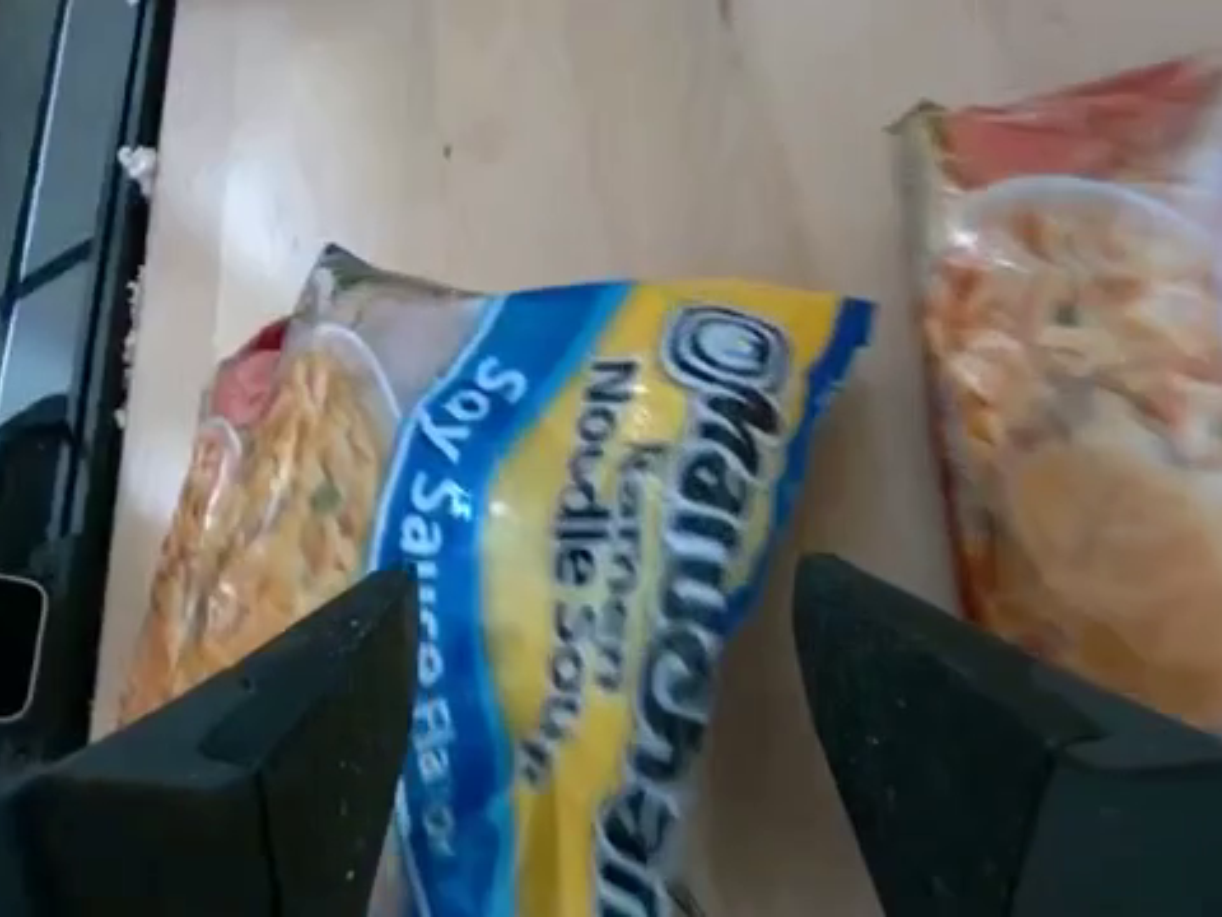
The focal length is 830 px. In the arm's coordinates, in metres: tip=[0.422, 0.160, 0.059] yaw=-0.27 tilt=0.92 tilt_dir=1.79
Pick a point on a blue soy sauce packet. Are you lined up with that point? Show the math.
Blue soy sauce packet: at (556, 551)
Spot straight below the gripper: (619, 604)
Offset right in the image ≈ -0.008 m
Offset up in the image ≈ 0.008 m
Image right, in the arm's axes = (cos(yaw), sin(yaw)) = (cos(-0.27), sin(-0.27)) = (0.964, -0.267)
Image up, in the arm's axes = (-sin(yaw), cos(yaw)) = (0.267, 0.964)
Move = offset right × image right + offset up × image up = -0.008 × (0.964, -0.267) + 0.008 × (0.267, 0.964) = (-0.006, 0.010) m
Goal = tip + move = (0.422, 0.160) + (-0.006, 0.010) = (0.416, 0.170) m
Length of the move = √((-0.006)² + 0.010²) = 0.012 m
Lined up (within 0.02 m)? 0.012 < 0.02, so yes
